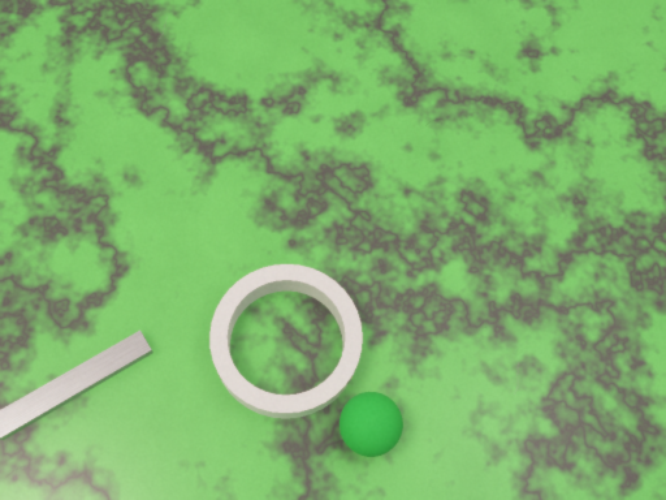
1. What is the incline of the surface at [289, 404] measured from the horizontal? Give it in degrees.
0
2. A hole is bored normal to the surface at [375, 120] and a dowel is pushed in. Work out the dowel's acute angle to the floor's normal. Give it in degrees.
0
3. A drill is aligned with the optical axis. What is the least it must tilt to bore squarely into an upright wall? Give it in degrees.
69
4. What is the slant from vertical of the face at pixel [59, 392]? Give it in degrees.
89
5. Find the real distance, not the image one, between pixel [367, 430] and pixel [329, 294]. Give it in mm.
93
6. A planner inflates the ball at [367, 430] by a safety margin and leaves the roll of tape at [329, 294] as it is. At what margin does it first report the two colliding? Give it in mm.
8
